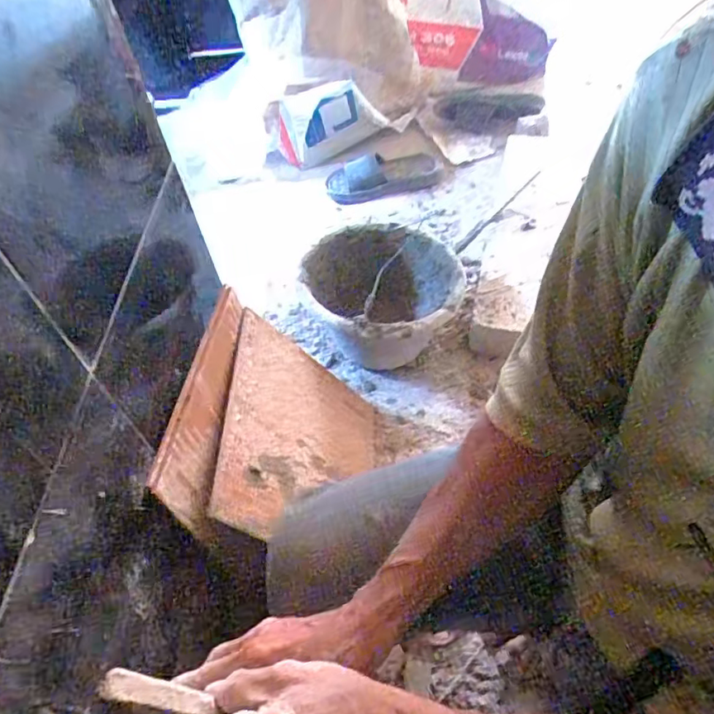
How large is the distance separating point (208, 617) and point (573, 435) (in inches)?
15.12

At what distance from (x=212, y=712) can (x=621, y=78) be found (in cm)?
175.3

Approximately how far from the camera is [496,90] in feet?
5.436

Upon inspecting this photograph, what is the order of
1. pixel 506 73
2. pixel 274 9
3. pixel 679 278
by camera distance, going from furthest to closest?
pixel 506 73, pixel 274 9, pixel 679 278

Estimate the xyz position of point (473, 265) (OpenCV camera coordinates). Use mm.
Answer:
(229, -180, 1124)

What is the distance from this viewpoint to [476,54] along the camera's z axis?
1.651 m

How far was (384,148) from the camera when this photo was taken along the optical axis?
1411 millimetres

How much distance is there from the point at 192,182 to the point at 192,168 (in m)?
0.050

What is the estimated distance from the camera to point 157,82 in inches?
54.34

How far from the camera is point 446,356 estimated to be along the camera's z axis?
3.319 feet

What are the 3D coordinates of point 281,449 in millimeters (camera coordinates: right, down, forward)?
(-95, 117, 716)

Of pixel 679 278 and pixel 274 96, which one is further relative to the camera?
pixel 274 96

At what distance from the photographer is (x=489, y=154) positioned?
4.805ft

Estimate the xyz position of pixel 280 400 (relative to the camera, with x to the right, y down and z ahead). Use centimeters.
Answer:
(-10.0, 5.7, 74.9)

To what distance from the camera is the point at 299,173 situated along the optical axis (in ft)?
4.651

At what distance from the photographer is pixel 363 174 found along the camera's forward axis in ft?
4.332

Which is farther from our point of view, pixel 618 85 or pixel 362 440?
pixel 618 85

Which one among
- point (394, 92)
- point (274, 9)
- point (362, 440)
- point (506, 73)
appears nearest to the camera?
point (362, 440)

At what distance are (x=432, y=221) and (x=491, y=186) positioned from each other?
0.654 feet

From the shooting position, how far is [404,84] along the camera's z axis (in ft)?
4.873

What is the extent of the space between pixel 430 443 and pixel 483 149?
0.910 meters

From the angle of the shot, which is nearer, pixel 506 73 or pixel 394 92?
pixel 394 92

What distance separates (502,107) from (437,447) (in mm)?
1155
